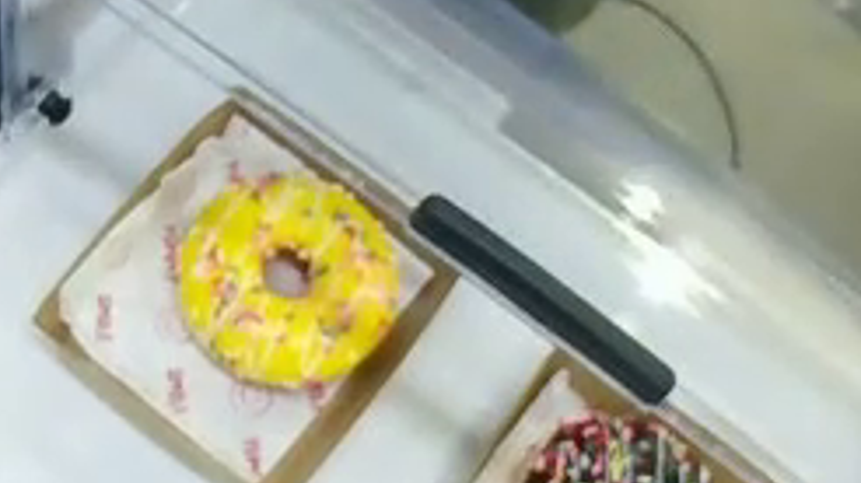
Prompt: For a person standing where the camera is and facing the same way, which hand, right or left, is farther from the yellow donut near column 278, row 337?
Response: right

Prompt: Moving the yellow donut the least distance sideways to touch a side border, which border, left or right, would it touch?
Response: left

